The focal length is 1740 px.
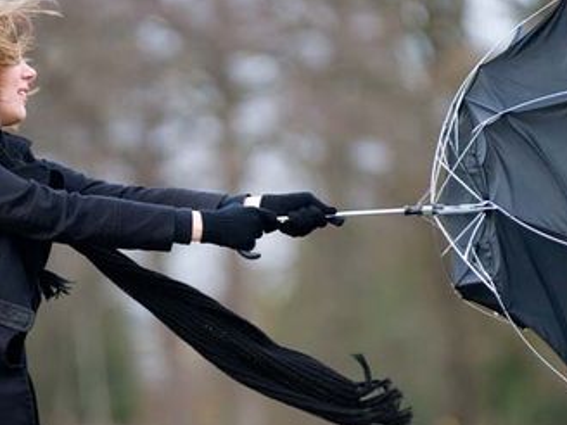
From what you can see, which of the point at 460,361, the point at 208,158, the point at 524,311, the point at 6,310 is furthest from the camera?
the point at 208,158

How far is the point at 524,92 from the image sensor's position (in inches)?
206

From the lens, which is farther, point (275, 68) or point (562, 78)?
point (275, 68)

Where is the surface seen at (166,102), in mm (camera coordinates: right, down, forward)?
(-2246, -2114, 33440)

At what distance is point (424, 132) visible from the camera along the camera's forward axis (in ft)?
87.7

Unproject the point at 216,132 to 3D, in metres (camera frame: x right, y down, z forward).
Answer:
(-1.32, -1.59, 34.44)

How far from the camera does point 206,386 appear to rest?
4446 centimetres

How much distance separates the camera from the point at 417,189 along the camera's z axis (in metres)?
26.6

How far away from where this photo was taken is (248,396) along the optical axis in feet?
128

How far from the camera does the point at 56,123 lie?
32.4 metres

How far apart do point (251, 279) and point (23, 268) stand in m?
35.4

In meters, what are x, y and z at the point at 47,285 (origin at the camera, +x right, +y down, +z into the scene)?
(-0.64, 0.20, 4.70)

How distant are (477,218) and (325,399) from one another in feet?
2.19

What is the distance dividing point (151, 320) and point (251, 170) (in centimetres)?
901

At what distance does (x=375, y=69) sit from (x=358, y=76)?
1.51ft

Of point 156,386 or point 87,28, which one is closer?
point 87,28

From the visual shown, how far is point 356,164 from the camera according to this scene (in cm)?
3195

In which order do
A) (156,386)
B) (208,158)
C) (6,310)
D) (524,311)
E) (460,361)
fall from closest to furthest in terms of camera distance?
(6,310) → (524,311) → (460,361) → (208,158) → (156,386)

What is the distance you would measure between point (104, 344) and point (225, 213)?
143 feet

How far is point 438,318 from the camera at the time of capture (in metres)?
30.1

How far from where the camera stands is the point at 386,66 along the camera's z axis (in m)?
28.8

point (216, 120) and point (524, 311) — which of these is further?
point (216, 120)

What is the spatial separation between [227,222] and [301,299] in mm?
32313
